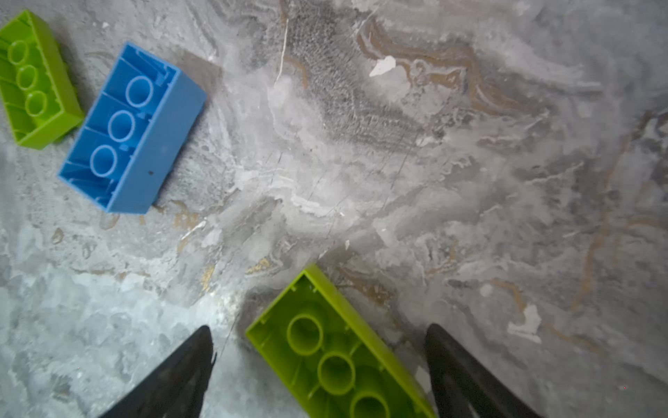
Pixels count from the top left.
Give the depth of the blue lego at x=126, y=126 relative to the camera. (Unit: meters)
The blue lego at x=126, y=126 sits about 0.11 m away.
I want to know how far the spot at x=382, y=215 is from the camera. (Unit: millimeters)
Roughly 106 mm.
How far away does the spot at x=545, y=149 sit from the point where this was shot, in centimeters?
Around 10 cm.
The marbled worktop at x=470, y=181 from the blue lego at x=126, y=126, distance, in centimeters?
Best guess: 16 cm.
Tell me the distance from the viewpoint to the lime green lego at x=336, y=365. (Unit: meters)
It's 0.09 m away.
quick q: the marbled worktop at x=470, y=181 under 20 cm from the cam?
Yep.
